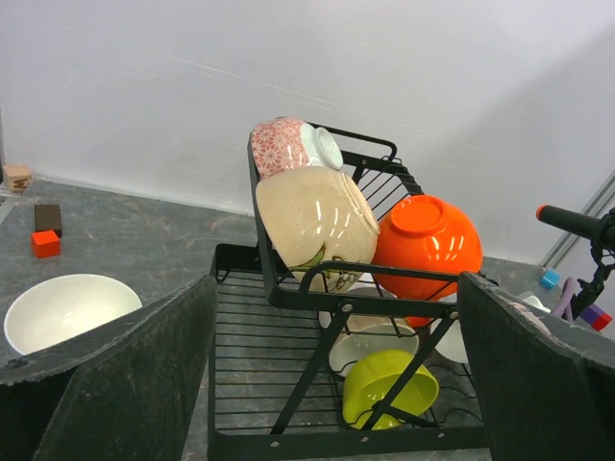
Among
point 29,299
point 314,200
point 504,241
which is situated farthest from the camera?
point 504,241

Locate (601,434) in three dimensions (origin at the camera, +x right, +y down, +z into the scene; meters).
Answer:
(0.048, 0.033, 0.063)

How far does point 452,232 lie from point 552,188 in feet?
2.256

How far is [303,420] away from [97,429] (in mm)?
444

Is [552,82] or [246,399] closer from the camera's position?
[246,399]

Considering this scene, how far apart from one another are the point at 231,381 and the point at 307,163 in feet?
0.904

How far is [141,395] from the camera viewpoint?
0.312ft

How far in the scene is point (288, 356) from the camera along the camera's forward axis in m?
0.551

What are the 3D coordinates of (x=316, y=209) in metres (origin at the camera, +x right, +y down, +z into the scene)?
(0.007, -0.015, 0.307)

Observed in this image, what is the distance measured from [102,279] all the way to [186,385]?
1.346 ft

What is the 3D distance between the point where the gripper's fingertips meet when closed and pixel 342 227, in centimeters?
16.3

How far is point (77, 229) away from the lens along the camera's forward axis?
0.625 meters

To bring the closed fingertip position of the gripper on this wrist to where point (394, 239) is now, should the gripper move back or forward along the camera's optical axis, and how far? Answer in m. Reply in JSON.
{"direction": "forward", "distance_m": 0.224}

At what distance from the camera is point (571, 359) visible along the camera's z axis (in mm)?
72

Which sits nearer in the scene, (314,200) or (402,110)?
(314,200)

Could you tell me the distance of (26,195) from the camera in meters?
0.650

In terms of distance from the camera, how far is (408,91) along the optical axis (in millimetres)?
724

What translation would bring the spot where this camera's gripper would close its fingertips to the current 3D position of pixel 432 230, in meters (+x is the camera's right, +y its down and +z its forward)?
(0.101, -0.019, 0.211)

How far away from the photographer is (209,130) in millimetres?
716

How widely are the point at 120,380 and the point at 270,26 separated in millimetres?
646

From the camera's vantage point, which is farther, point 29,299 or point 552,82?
point 552,82

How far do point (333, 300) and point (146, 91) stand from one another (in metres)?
0.528

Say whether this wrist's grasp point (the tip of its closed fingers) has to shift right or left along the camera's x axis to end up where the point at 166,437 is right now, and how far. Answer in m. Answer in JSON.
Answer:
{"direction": "left", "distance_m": 0.046}

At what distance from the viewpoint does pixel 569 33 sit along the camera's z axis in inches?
27.47

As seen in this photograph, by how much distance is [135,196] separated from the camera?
2.392ft

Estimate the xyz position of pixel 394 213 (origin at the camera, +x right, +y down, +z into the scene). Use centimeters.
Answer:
(8.1, -1.6, 38.1)

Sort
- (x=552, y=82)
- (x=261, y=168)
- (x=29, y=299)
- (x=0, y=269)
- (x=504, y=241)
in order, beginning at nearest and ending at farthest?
(x=261, y=168), (x=29, y=299), (x=0, y=269), (x=552, y=82), (x=504, y=241)
